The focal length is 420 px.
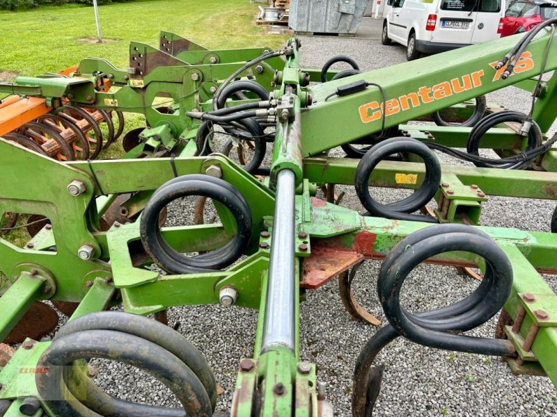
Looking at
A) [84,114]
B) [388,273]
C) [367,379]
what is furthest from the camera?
[84,114]

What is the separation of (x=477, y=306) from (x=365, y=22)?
20161mm

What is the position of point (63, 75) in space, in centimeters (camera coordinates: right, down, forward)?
(-230, -143, 455)

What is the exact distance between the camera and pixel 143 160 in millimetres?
2055

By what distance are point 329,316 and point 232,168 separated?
145 centimetres

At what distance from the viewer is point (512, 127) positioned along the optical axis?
3613mm

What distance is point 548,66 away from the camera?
9.06 feet

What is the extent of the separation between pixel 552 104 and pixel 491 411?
2612 mm

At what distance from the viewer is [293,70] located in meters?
3.19

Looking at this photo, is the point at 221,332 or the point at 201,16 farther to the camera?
the point at 201,16

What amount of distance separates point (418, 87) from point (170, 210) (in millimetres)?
2529

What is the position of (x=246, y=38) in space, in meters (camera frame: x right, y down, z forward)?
(-1.02, -5.37, 13.39)

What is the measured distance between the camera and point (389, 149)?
7.18 feet

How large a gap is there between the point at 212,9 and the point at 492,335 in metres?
22.5

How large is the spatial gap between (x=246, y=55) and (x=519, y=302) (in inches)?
167

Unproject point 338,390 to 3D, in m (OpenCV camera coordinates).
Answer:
(0.34, 1.05, 2.43)

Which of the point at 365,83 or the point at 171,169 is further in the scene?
the point at 365,83

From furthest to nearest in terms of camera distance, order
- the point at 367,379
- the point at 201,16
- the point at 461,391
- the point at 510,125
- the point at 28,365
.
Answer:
the point at 201,16
the point at 510,125
the point at 461,391
the point at 367,379
the point at 28,365

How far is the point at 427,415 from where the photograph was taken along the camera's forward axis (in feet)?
7.53

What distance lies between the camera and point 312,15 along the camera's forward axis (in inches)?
561

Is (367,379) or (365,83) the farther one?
(365,83)

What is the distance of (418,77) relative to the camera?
8.79ft

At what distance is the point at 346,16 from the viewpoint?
14.4 meters
